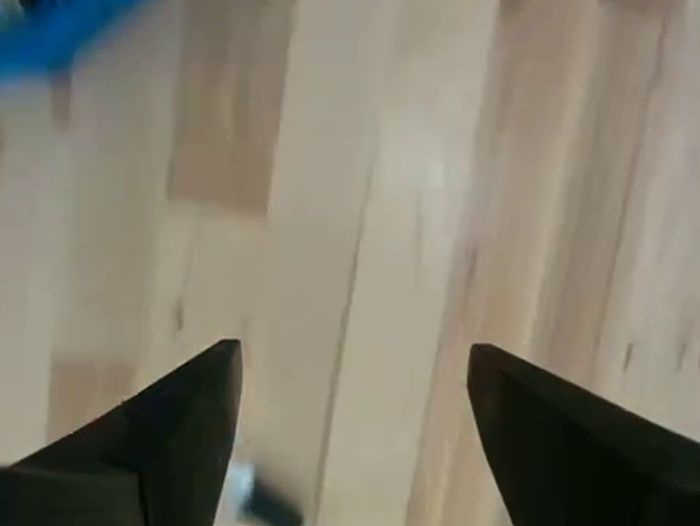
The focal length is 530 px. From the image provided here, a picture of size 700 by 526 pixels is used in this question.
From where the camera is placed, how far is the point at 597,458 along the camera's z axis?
67 mm

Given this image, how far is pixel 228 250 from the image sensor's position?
23.7 centimetres

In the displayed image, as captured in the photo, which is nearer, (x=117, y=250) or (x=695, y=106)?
(x=117, y=250)

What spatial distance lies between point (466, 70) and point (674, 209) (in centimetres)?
12.0

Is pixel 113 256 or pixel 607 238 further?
pixel 607 238

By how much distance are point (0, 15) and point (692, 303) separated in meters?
0.328

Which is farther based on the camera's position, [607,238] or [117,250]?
[607,238]

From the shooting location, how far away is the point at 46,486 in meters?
0.038

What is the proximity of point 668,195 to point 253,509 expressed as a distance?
24.7cm

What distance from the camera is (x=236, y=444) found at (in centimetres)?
24.6

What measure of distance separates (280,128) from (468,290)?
115 mm

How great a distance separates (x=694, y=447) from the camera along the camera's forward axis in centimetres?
6.6

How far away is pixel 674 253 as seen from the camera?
0.865 feet

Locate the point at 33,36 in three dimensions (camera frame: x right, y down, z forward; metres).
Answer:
(-0.113, -0.081, 0.178)

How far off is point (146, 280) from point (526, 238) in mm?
178

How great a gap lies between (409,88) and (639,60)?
0.353 feet

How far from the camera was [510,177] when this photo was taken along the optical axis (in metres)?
0.250

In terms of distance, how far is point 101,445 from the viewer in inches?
2.36

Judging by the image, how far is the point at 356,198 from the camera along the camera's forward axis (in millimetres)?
243

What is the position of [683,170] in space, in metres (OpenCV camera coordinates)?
(0.156, -0.043, 0.260)

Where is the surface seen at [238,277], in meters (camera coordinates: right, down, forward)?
(-0.052, 0.007, 0.239)
